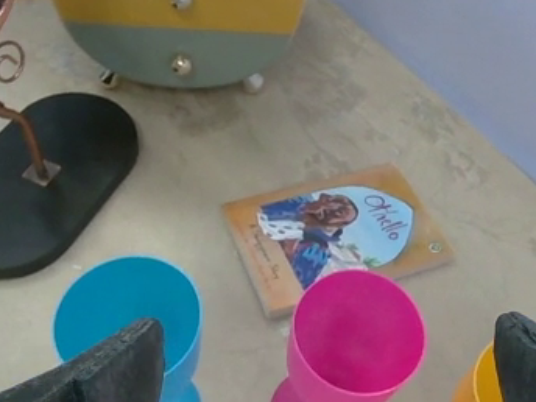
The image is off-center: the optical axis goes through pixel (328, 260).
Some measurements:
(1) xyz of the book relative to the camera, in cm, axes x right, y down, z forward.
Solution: (-2.4, -2.7, 59.2)
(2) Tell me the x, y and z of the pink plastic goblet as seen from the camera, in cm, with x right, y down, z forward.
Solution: (2.0, 4.8, 42.8)
